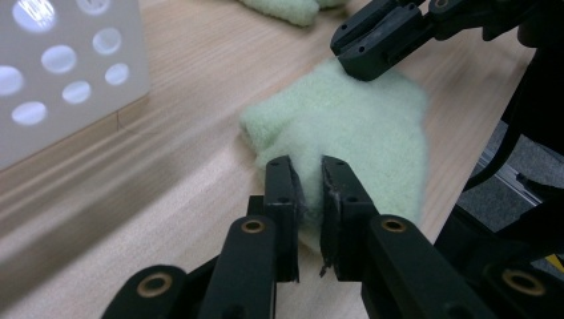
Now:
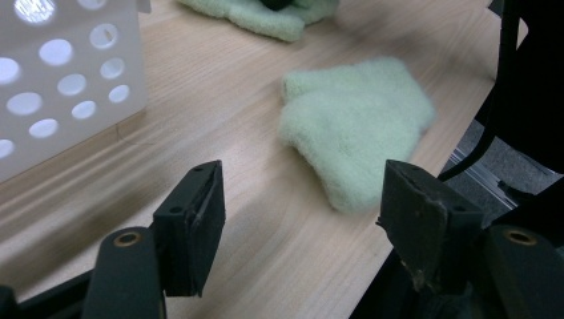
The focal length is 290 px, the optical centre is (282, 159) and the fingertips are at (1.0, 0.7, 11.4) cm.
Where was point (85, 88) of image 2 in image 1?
[77, 66]
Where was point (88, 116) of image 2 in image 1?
[83, 100]
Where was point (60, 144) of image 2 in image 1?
[52, 133]
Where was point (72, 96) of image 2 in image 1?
[61, 74]
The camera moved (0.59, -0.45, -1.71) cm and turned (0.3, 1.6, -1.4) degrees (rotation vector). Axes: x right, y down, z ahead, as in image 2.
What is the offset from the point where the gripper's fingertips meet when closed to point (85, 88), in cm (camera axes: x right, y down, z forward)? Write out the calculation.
Same point in image 1: (77, 66)
Lens distortion: small
Corrected for the turn = (77, 66) rotated by (-0.3, -1.6, 1.4) degrees = (67, 61)
Shift in y = 61 - 88 = -27 px
Pixels from centre = 61 - 159 = -98 px
Depth = (focal length * move down - pixels from centre * move ahead) / shift = (290 * (-0.45) - (-98) * (-1.71)) / (-27) = (-130.5 - 167.58) / (-27) = -298.08 / (-27) = 11.0 cm
Right of the camera = (x - centre x) * depth / focal length = (85 - 282) * 11.0 / 290 = -7.5 cm
Down from the camera = (y - centre y) * depth / focal length = (88 - 159) * 11.0 / 290 = -2.7 cm
From the fingertips = (right, down, depth) - fingertips = (-7.5, -2.7, 11.0) - (1.0, 0.7, 11.4) = (-8.5, -3.4, -0.4) cm
Between the fingers? no
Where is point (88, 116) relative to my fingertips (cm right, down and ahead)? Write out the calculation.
Same point in image 1: (83, 100)
Lens distortion: small
Corrected for the turn = (83, 100) rotated by (-0.3, -1.6, 1.4) degrees = (73, 95)
Shift in y = 95 - 116 = -21 px
Pixels from centre = 95 - 159 = -64 px
Depth = (focal length * move down - pixels from centre * move ahead) / shift = (290 * (-0.45) - (-64) * (-1.71)) / (-21) = (-130.5 - 109.44) / (-21) = -239.94 / (-21) = 11.4 cm
Right of the camera = (x - centre x) * depth / focal length = (88 - 282) * 11.4 / 290 = -7.6 cm
Down from the camera = (y - centre y) * depth / focal length = (116 - 159) * 11.4 / 290 = -1.7 cm
From the fingertips = (right, down, depth) - fingertips = (-7.6, -1.7, 11.4) - (1.0, 0.7, 11.4) = (-8.6, -2.4, 0.0) cm
Between the fingers? no
